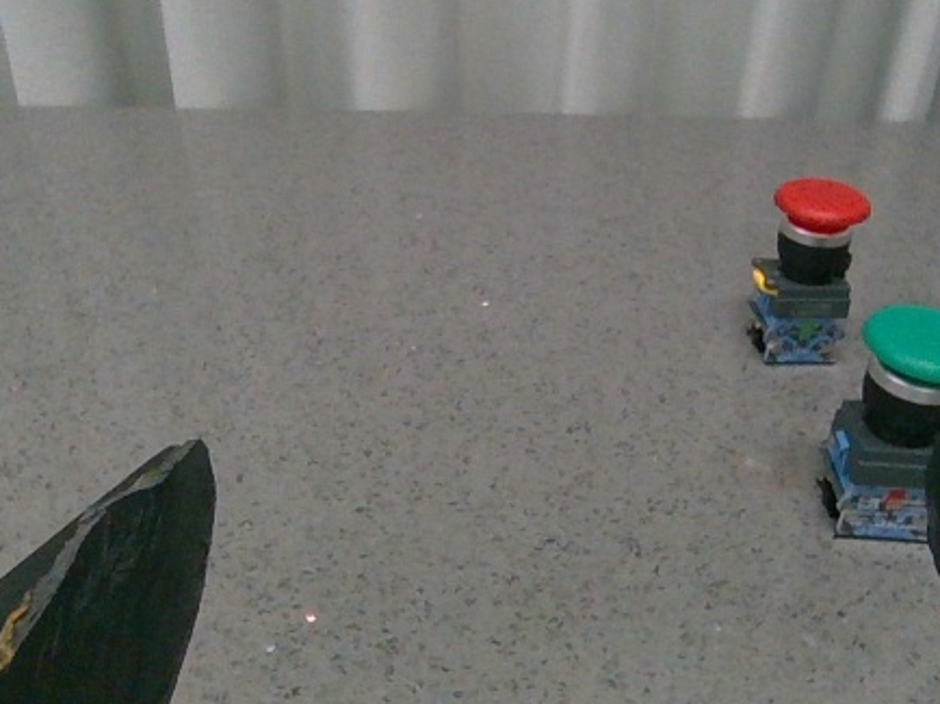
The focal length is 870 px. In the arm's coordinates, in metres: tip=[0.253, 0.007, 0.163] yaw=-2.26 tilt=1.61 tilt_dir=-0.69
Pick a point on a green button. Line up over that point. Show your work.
Green button: at (925, 343)
Where the gripper would land: below the image
Offset right in the image ≈ 0.133 m
Offset up in the image ≈ 0.147 m
Image right, in the arm's axes = (cos(yaw), sin(yaw)) = (cos(-2.26), sin(-2.26)) = (-0.636, -0.772)
Image up, in the arm's axes = (-sin(yaw), cos(yaw)) = (0.772, -0.636)
Move = offset right × image right + offset up × image up = 0.133 × (-0.636, -0.772) + 0.147 × (0.772, -0.636) = (0.029, -0.196) m
New position = tip + move = (0.253, 0.007) + (0.029, -0.196) = (0.282, -0.189) m
Length of the move = √(0.029² + (-0.196)²) = 0.198 m
Already lined up (within 0.02 m)? 0.198 ≥ 0.02, so no
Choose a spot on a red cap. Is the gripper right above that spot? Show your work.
Red cap: at (819, 206)
Where the gripper would land: below the image
Offset right in the image ≈ 0.134 m
Offset up in the image ≈ 0.246 m
Image right, in the arm's axes = (cos(yaw), sin(yaw)) = (cos(-2.26), sin(-2.26)) = (-0.636, -0.772)
Image up, in the arm's axes = (-sin(yaw), cos(yaw)) = (0.772, -0.636)
Move = offset right × image right + offset up × image up = 0.134 × (-0.636, -0.772) + 0.246 × (0.772, -0.636) = (0.105, -0.260) m
New position = tip + move = (0.253, 0.007) + (0.105, -0.260) = (0.358, -0.253) m
Length of the move = √(0.105² + (-0.260)²) = 0.280 m
Lined up (within 0.02 m)? 0.280 ≥ 0.02, so no
